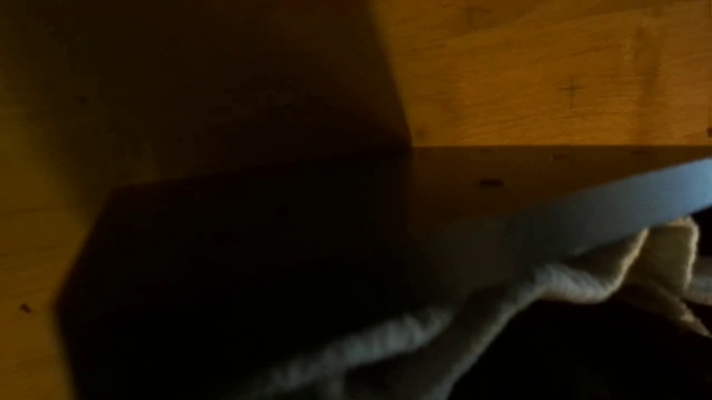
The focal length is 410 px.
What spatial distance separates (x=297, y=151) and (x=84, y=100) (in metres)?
0.09

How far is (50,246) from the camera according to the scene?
7.04 inches

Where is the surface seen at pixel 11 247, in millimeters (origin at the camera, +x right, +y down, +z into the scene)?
(-149, 19, 175)

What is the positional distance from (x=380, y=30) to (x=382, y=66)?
0.02 metres

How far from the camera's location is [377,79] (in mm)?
198

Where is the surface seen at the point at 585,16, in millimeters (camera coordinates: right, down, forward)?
(120, -98, 216)

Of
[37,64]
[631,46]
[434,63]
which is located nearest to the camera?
[37,64]

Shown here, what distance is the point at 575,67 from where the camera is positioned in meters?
0.22

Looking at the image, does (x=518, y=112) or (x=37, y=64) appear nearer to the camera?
(x=37, y=64)

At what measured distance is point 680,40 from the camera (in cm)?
23.2

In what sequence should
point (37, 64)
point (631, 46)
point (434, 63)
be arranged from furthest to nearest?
point (631, 46)
point (434, 63)
point (37, 64)

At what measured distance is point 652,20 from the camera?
22.5cm

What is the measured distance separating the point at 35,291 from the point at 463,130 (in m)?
0.21

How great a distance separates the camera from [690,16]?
0.23 m

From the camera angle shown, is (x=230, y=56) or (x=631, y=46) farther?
(x=631, y=46)

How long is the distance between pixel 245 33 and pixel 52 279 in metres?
0.14

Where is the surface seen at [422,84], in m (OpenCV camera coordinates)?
(0.032, -0.059, 0.203)

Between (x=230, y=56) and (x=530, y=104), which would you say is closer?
(x=230, y=56)

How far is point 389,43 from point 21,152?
0.17 metres

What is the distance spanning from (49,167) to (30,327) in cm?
7.3

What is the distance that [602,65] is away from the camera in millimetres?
224

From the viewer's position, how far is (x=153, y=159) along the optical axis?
0.596 ft

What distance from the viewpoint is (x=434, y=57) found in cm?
20.2
